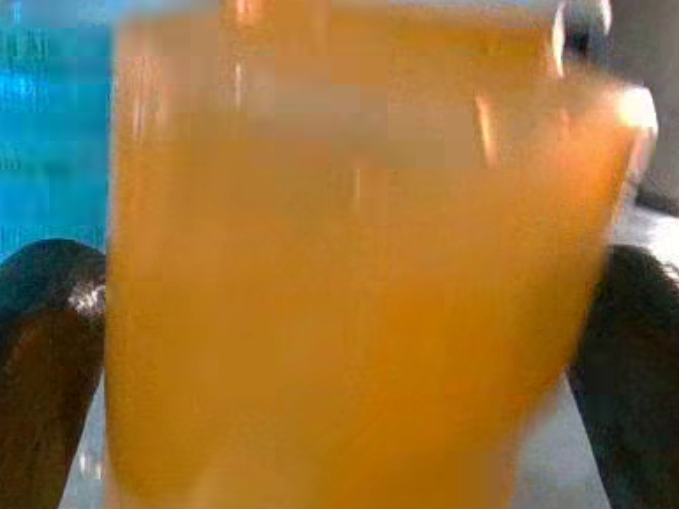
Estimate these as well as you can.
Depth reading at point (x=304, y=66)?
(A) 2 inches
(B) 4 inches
A
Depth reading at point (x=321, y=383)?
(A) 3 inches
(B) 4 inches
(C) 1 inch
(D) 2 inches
A
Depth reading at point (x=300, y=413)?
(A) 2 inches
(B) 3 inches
B
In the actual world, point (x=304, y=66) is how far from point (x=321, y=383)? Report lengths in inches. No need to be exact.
1 inch
